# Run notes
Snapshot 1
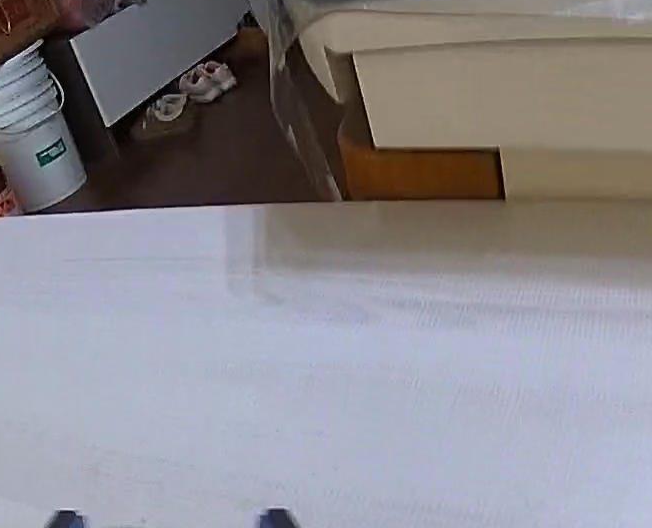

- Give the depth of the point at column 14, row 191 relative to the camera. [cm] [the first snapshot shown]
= 201.0
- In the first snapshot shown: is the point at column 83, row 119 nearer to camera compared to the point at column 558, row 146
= no
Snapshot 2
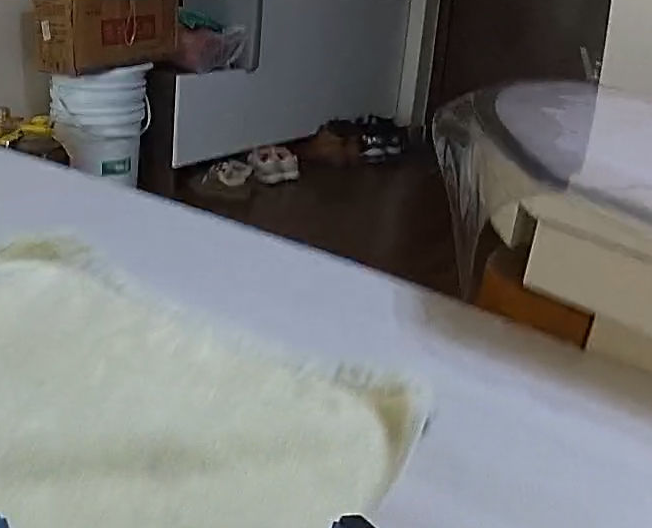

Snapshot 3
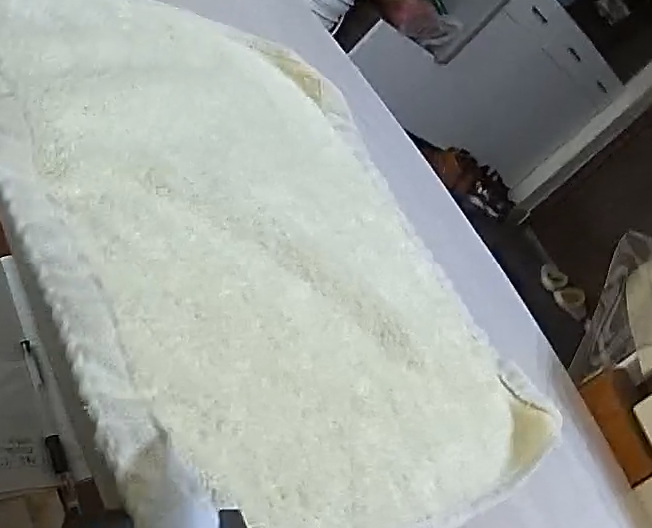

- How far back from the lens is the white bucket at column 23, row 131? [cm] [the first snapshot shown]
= 197.1
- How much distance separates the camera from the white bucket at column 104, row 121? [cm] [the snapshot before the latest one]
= 211.3
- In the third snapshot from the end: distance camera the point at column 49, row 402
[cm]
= 24.8
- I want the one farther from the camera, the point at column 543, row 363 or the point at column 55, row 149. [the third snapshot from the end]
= point at column 55, row 149
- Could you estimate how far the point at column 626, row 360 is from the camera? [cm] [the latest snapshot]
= 51.4
